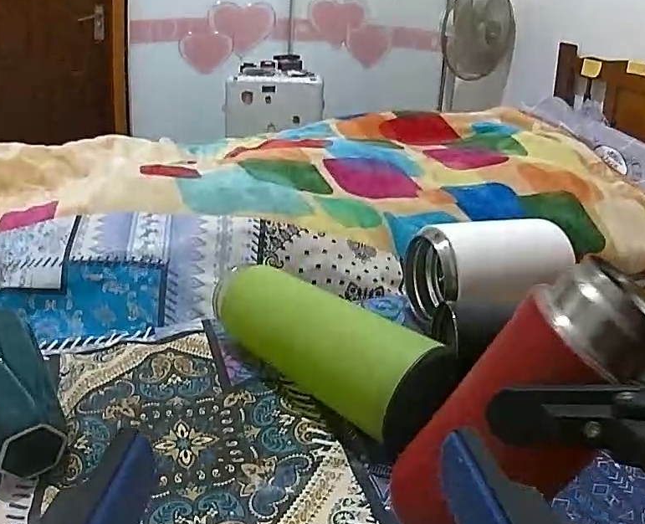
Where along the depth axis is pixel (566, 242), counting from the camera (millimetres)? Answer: Around 410 millimetres.
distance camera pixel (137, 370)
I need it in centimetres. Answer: Its depth is about 34.3 centimetres.
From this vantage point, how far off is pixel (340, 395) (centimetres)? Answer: Around 27.8 centimetres.
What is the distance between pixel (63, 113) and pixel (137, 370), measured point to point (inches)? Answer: My estimate is 101.9 inches.
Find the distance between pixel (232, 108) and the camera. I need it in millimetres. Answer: The camera is 1810 millimetres from pixel (232, 108).
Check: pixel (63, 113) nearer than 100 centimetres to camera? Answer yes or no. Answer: No
